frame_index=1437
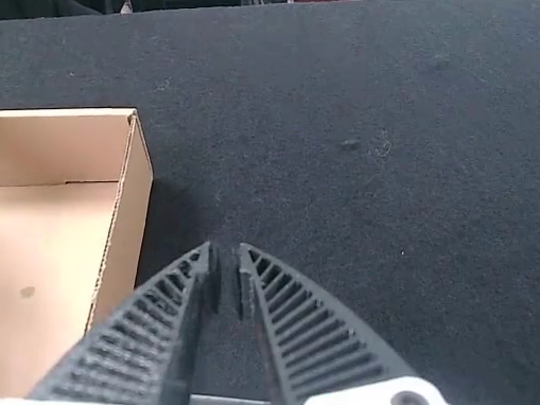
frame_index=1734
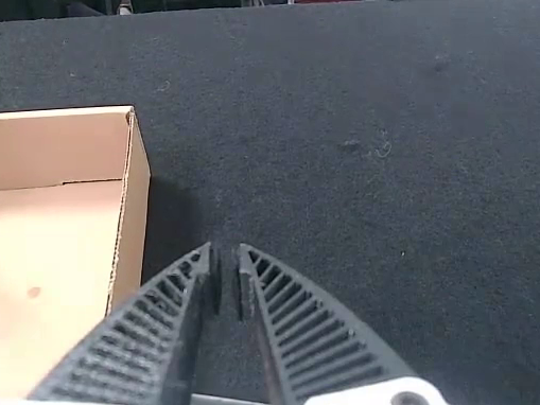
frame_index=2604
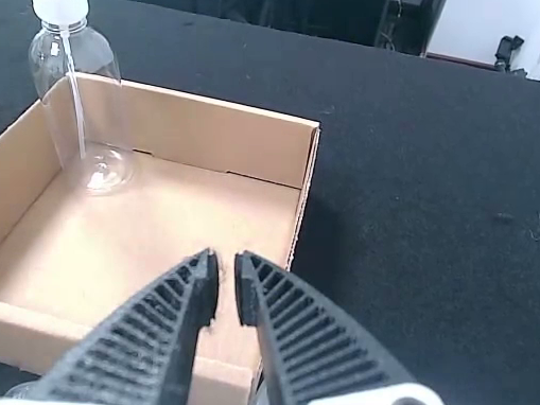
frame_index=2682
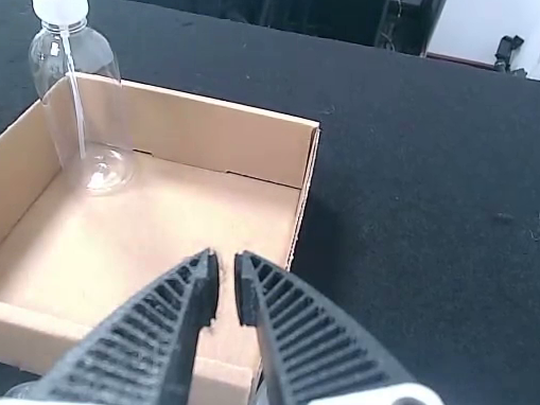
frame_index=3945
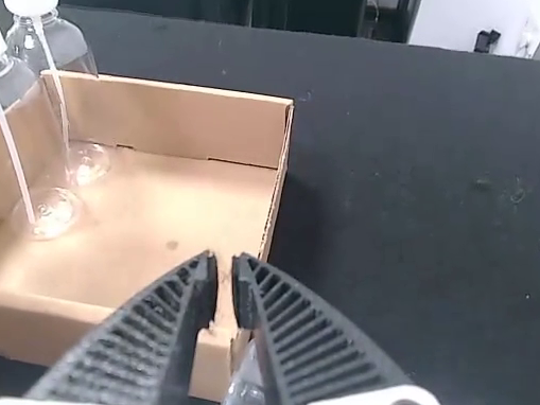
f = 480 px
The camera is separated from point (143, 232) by 10.3 inches.
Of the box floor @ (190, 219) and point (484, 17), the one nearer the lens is the box floor @ (190, 219).
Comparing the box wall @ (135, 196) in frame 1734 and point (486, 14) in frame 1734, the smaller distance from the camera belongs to the box wall @ (135, 196) in frame 1734.
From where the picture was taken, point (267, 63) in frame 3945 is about 15.1 inches away.
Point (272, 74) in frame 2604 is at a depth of 14.6 inches.
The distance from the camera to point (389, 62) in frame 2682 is 15.6 inches.
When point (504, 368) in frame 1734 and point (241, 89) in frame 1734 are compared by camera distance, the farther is point (241, 89) in frame 1734.
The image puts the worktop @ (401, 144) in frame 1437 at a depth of 10.7 inches.
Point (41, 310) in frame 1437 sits 8.5 inches from the camera.
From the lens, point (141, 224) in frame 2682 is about 10.5 inches away.
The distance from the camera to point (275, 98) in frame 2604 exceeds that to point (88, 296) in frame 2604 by 4.5 inches.
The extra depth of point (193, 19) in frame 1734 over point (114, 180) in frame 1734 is 3.5 inches.
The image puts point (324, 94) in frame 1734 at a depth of 11.7 inches.
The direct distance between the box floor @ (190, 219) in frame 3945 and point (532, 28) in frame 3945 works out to 42.4 inches.
